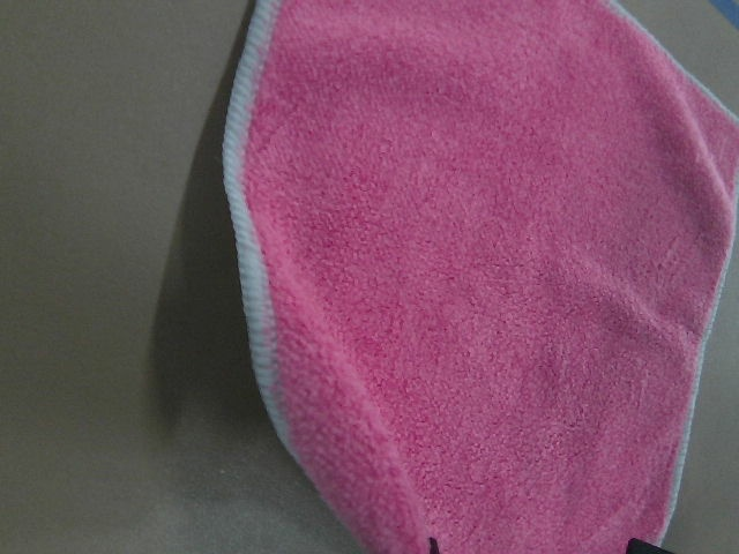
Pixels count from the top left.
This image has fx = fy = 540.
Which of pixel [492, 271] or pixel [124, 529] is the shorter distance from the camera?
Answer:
pixel [124, 529]
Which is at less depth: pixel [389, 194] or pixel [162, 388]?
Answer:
pixel [162, 388]
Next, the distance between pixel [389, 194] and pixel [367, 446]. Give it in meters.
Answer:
0.077
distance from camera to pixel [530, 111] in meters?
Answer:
0.194
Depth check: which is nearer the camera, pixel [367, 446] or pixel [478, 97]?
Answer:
pixel [367, 446]
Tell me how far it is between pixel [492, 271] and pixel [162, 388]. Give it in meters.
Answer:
0.115
